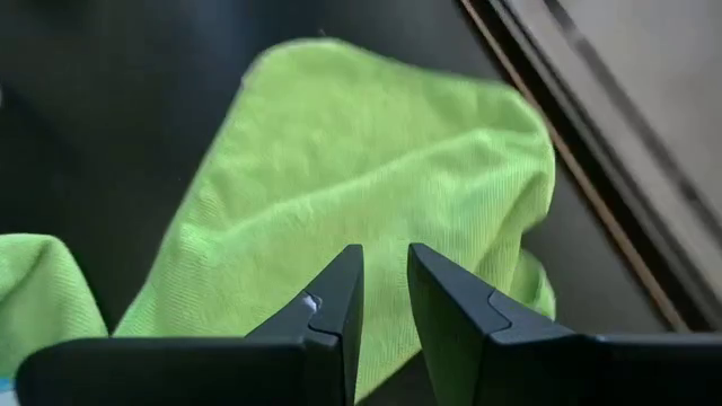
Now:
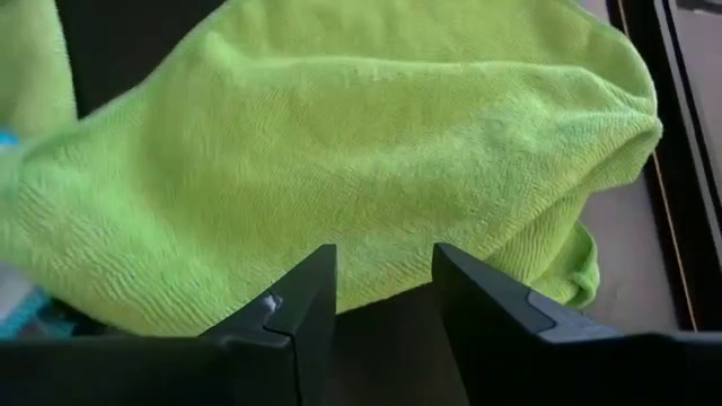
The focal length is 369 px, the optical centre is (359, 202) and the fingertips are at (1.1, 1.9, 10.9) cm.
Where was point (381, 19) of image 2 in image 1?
[306, 155]
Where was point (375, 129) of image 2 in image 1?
[326, 254]
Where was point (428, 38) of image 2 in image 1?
[347, 157]
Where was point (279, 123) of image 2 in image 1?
[251, 280]
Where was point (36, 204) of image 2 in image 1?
out of view
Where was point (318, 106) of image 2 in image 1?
[277, 253]
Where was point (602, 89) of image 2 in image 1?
[495, 146]
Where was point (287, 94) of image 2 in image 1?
[250, 254]
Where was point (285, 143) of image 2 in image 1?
[261, 294]
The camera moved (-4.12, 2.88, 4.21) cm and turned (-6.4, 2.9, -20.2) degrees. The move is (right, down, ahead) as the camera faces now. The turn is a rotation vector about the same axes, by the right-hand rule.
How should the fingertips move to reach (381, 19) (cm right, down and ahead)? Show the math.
Same point in image 1: (306, 155)
Lens distortion: small
With the camera's turn undone = (306, 155) rotated by (6.4, -2.9, 20.2) degrees = (313, 93)
Parallax in y = 93 - 19 = 74 px
Pixels from centre = 93 - 202 = -109 px
Depth = (focal length × move down - pixels from centre × move ahead) / parallax = (369 × 2.88 - (-109) × 4.21) / 74 = (1062.72 - (-458.89)) / 74 = 1521.61 / 74 = 20.6 cm
Right of the camera ≈ 1.3 cm
Down from the camera ≈ -10.4 cm
From the fingertips = (right, down, depth) - fingertips = (1.3, -10.4, 20.6) - (1.1, 1.9, 10.9) = (0.2, -12.3, 9.7) cm
Between the fingers? no
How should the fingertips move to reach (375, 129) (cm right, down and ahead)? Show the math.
Same point in image 1: (326, 254)
Lens distortion: small
With the camera's turn undone = (326, 254) rotated by (6.4, -2.9, 20.2) degrees = (299, 196)
Parallax in x = 299 - 375 = -76 px
Pixels from centre = 299 - 359 = -60 px
Depth = (focal length × move right - pixels from centre × move ahead) / parallax = (369 × (-4.12) - (-60) × 4.21) / (-76) = (-1520.28 - (-252.6)) / (-76) = -1267.68 / (-76) = 16.7 cm
Right of the camera = (x - centre x) × depth / focal length = (375 - 359) × 16.7 / 369 = 0.7 cm
Down from the camera = (y - centre y) × depth / focal length = (129 - 202) × 16.7 / 369 = -3.3 cm
From the fingertips = (right, down, depth) - fingertips = (0.7, -3.3, 16.7) - (1.1, 1.9, 10.9) = (-0.4, -5.2, 5.8) cm
Between the fingers? no
